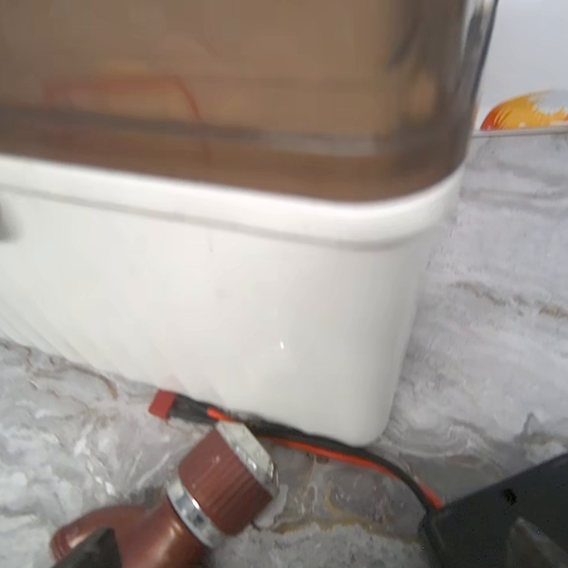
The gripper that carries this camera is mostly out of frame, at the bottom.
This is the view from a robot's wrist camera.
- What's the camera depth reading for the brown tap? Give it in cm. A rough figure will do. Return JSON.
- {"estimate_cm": 15}
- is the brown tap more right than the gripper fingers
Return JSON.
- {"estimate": false}
